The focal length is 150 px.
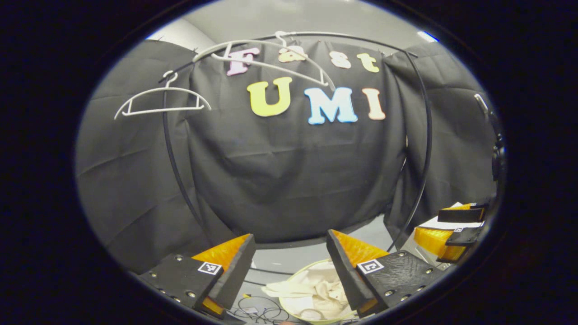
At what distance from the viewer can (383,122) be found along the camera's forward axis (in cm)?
88.5

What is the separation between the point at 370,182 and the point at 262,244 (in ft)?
3.558

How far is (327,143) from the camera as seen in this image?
893 mm

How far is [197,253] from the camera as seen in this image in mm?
703

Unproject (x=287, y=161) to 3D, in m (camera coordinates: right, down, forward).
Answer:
(-0.010, -0.023, 0.930)

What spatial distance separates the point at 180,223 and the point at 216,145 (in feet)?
2.165

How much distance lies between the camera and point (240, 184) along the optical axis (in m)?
0.935

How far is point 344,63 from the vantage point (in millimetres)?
802

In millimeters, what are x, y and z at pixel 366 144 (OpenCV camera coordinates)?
(552, -163, 910)

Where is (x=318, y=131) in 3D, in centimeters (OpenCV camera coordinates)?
(18.7, -24.3, 89.1)

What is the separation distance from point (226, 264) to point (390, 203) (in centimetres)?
149.2

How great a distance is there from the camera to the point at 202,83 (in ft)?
2.907

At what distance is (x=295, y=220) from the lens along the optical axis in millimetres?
1011

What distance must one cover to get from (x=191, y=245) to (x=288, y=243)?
2.612ft

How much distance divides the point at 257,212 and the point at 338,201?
59.5 centimetres

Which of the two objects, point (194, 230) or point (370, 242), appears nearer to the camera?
point (194, 230)

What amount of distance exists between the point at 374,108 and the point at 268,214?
1181 mm

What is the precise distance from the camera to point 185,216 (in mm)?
719

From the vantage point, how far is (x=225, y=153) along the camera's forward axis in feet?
2.942

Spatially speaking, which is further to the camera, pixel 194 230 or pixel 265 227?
pixel 265 227
